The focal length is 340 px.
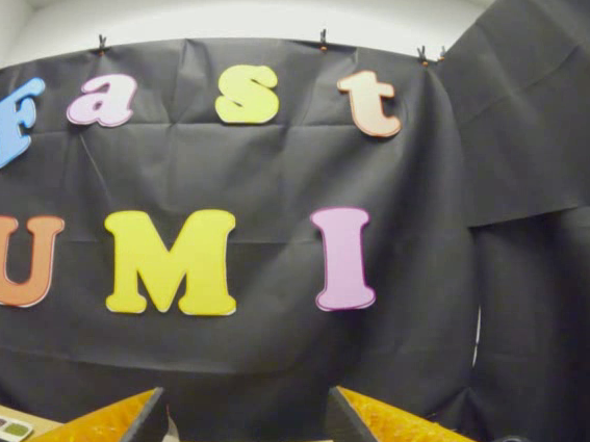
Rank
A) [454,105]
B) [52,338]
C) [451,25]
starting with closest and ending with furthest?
1. [52,338]
2. [454,105]
3. [451,25]

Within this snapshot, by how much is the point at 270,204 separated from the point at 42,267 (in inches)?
27.37

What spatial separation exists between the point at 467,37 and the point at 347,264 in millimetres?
963

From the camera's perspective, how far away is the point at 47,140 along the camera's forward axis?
2.711ft

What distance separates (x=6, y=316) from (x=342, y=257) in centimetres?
101.4

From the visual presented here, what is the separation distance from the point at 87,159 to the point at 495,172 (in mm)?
1180

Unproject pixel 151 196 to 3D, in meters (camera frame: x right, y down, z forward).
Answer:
(-0.386, -0.083, 0.850)

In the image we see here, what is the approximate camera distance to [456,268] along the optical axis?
2.918ft

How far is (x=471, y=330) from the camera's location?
84.3cm

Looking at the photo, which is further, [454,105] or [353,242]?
[454,105]

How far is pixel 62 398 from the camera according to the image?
2.123ft

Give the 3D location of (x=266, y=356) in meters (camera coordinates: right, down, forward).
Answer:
(-0.066, 0.399, 0.798)

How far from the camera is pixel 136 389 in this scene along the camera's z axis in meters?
0.71

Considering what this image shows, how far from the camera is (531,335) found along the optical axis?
0.63 metres

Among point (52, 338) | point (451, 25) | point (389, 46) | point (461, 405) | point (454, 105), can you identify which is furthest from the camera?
point (451, 25)

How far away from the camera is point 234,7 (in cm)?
112.8

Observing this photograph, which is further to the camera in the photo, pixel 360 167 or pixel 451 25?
pixel 451 25

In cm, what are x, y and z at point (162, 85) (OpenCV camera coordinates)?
(-40.4, -50.8, 93.0)

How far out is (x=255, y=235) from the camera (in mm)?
875

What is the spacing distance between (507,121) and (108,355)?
1.32 meters

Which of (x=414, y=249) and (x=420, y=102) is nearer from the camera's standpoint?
(x=414, y=249)

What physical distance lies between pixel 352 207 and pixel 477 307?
511 millimetres

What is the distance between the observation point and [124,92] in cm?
90.1
